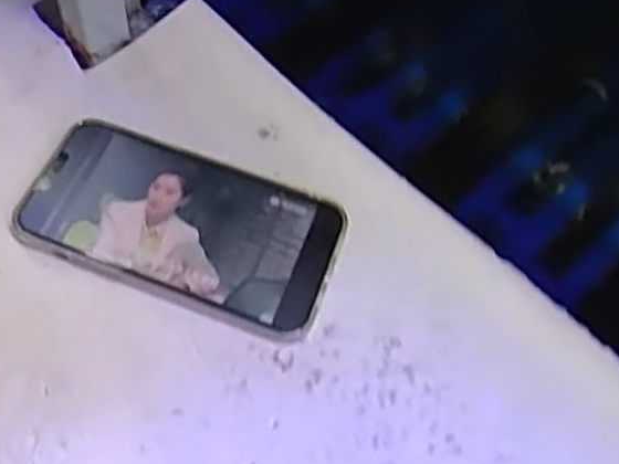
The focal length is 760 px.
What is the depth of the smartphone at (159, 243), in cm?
39.7
